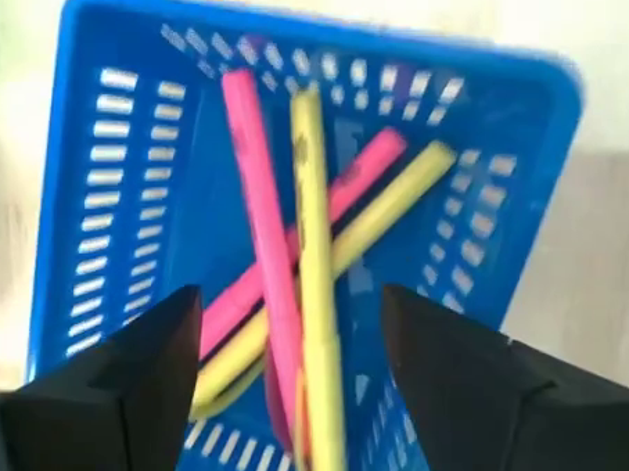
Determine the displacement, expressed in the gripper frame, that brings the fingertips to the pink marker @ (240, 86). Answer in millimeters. 14mm to the left, 50mm up and 35mm forward
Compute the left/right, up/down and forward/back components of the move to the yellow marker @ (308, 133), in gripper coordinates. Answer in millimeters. 5mm to the right, 37mm up and 34mm forward
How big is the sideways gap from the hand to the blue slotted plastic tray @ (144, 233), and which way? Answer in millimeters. 49mm to the left
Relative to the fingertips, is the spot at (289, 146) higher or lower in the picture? higher
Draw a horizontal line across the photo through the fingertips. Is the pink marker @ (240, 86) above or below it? above
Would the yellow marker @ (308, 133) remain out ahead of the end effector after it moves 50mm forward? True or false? false
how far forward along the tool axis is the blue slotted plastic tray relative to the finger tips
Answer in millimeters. 52mm
